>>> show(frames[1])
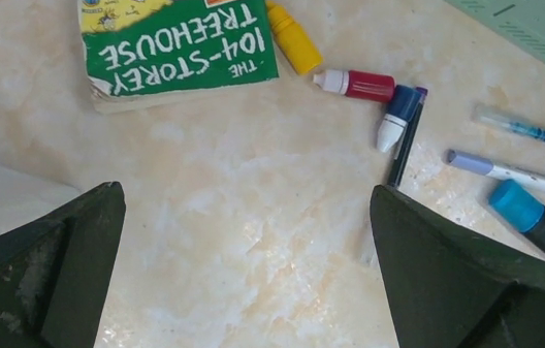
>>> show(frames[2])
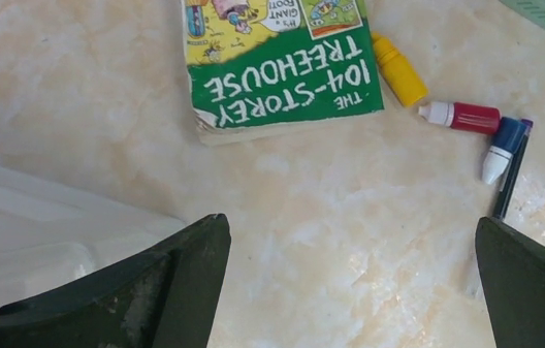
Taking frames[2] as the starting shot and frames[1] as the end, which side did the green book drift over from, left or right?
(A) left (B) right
(B)

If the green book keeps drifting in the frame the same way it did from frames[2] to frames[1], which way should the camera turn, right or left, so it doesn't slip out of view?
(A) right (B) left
(B)

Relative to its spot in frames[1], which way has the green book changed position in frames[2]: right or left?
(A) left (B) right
(B)

